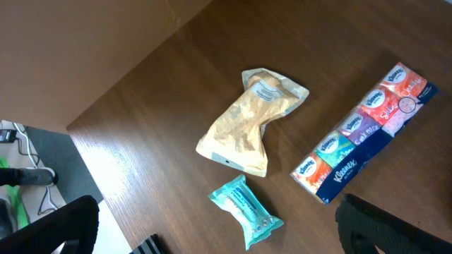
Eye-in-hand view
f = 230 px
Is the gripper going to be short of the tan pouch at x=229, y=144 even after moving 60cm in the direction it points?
no
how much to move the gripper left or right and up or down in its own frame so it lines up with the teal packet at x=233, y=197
It's 1.3cm right and 21.9cm down in the gripper's frame.
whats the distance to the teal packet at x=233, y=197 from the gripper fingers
About 32.6cm from the teal packet at x=233, y=197.
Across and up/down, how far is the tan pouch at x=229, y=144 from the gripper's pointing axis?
In the gripper frame, pointing the fingers straight at the tan pouch at x=229, y=144 calls for a shift of 0.7cm right and 15.2cm down.
